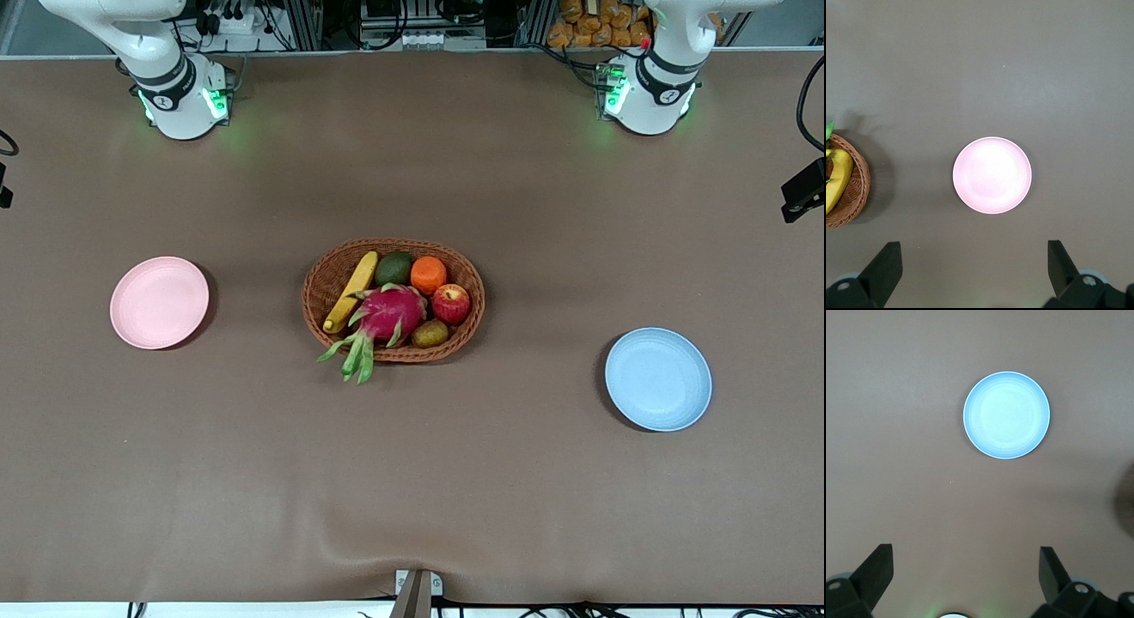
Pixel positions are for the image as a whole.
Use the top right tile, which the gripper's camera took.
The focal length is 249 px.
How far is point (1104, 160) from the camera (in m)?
0.635
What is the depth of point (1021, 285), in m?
0.685
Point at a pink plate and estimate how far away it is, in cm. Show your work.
Position in the image: (993, 175)
Edges: (952, 175), (1031, 175)
Size in the image = 1031 - 952 = 79 px
Actual size ≈ 19.7 cm
Distance = focal length · actual size / size in the image = 249 · 19.7 / 79 = 62.1 cm
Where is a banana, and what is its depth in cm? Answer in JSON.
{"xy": [835, 183], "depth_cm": 59.8}
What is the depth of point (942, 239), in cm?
66.9
